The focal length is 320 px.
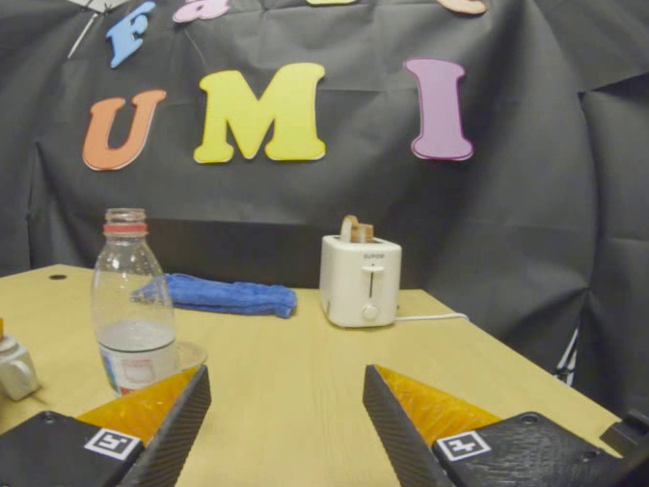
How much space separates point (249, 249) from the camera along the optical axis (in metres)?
0.750

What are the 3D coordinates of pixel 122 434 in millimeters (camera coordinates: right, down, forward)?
(-59, 69, 62)

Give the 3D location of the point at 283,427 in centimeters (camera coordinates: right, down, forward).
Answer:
(-3.4, 20.1, 24.7)

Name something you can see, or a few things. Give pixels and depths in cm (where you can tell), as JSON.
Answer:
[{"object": "folded blue towel", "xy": [227, 297], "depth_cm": 60.3}, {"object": "white toaster", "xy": [361, 283], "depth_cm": 50.8}, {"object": "teapot", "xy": [11, 366]}, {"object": "clear water bottle", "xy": [135, 305]}]

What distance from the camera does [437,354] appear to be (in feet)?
1.358

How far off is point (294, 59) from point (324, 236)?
565mm

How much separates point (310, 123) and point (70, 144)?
90.5cm

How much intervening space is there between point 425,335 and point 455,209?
345 millimetres

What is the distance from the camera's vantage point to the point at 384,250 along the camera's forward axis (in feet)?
1.645

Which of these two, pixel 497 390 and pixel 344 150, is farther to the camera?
pixel 344 150

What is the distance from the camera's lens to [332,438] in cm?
23.3

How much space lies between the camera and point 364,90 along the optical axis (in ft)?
2.241

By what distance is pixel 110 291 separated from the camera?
16.4 centimetres

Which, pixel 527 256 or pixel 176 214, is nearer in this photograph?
pixel 527 256

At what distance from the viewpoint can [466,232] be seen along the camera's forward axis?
0.667 m

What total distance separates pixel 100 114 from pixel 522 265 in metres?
1.387

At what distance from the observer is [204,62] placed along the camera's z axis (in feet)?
2.463

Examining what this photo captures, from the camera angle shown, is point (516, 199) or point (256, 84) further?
point (256, 84)
